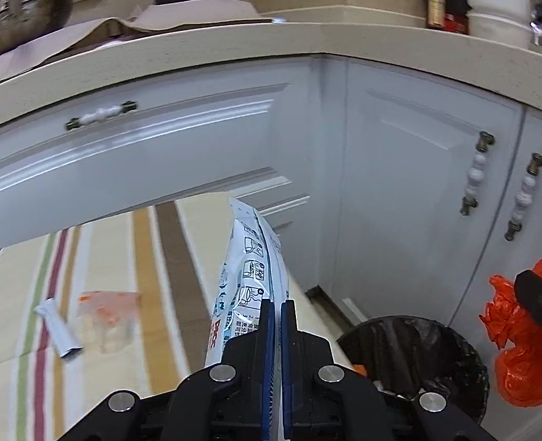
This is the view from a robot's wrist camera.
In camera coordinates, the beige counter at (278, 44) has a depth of 0.504 m.
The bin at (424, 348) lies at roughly 0.486 m from the camera.
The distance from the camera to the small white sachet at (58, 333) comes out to 0.227 m.
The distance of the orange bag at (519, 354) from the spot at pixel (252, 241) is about 0.142 m.
